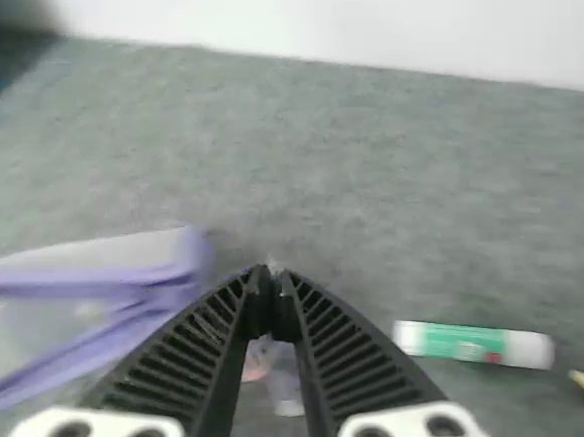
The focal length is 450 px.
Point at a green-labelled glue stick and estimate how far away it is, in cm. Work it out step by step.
Location: (474, 344)
Opposite edges: (471, 361), (475, 327)
Apparent size = √((475 − 471)² + (361 − 327)²) = 34 px
True size ≈ 1.9 cm
Distance from the camera = focal length × true size ÷ apparent size = 450 × 1.9 ÷ 34 = 25.1 cm
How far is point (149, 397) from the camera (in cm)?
8.0
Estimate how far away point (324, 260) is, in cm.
32.2
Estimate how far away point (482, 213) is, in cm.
33.0
